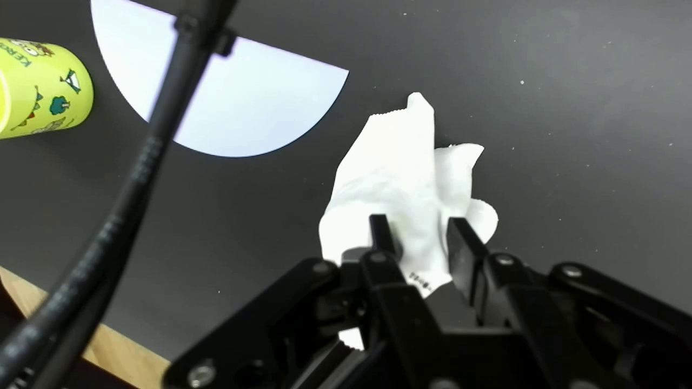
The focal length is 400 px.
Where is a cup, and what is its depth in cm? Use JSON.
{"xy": [46, 87], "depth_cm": 35.6}
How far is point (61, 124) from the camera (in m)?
0.395
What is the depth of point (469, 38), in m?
0.355
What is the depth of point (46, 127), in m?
0.378
